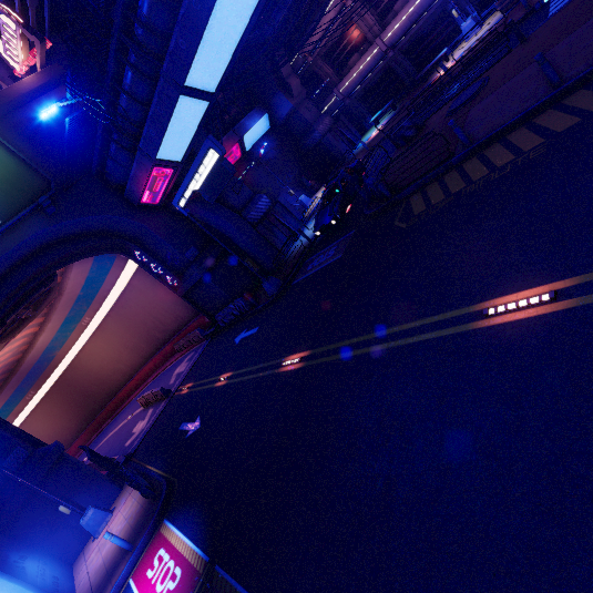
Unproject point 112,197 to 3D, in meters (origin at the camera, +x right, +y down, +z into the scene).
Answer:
(-11.54, -6.17, 21.75)

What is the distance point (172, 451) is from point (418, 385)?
13.2 m

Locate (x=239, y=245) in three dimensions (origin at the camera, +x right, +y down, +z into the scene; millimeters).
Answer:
(-3800, -3383, 23424)

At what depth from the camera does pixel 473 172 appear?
1149 centimetres

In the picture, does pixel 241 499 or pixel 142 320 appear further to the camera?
pixel 142 320

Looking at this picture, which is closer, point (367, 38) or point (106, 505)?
point (106, 505)

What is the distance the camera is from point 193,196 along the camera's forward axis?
70.2 feet

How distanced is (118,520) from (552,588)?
16517 mm

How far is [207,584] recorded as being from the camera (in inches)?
310

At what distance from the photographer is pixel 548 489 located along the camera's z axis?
4.35 metres

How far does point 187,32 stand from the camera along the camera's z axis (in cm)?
1272

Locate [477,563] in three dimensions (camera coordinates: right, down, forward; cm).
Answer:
(218, 324, 437)

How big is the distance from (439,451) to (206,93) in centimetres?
1583

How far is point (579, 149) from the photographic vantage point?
8254 millimetres

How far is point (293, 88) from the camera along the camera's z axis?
99.4 feet

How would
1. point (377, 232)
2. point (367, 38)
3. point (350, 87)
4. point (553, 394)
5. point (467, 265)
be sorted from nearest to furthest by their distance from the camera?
point (553, 394) < point (467, 265) < point (377, 232) < point (367, 38) < point (350, 87)

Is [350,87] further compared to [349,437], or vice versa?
[350,87]

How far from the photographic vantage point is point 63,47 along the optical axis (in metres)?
26.0

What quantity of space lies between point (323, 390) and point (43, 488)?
1510cm

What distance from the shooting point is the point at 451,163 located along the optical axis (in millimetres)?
13046

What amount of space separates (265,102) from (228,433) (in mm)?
28985

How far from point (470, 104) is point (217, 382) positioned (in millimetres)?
17050

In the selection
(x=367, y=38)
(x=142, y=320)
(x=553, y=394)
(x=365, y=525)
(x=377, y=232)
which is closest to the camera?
(x=553, y=394)
